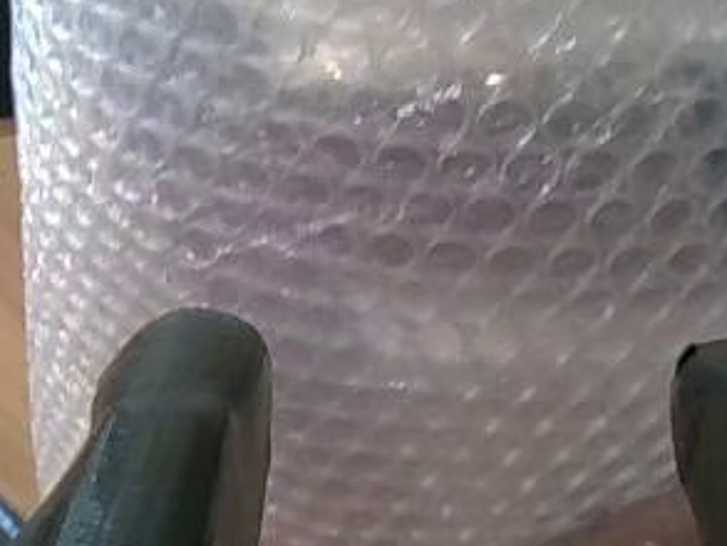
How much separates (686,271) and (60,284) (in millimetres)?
118

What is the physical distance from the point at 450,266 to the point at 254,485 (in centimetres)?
6.7

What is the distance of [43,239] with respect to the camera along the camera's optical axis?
7.90 inches

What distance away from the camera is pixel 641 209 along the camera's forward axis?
145 millimetres

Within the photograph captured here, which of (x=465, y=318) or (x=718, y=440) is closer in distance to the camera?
(x=718, y=440)

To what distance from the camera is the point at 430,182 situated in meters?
0.142

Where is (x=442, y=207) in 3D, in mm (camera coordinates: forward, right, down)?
(144, 11, -9)

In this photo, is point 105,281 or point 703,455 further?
point 105,281

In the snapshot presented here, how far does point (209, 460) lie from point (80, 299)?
0.428 feet

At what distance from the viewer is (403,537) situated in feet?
0.632

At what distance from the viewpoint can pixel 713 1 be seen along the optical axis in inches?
5.03

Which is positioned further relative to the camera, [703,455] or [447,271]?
[447,271]

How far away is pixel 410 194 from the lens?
0.470ft

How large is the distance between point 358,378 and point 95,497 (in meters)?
0.108

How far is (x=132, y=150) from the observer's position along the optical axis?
0.157 m

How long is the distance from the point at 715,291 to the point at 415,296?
4.8 cm

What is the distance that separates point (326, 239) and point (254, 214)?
11 millimetres

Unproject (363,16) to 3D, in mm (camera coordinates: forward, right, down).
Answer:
(128, 0, -32)

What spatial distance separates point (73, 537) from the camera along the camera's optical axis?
2.50 inches

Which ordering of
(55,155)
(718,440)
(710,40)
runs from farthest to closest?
(55,155) → (710,40) → (718,440)

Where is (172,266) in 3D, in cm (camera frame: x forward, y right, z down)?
(16.6, -3.1, -0.1)

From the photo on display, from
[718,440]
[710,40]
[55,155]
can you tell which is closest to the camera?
[718,440]

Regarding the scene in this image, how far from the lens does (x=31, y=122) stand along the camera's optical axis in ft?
0.617
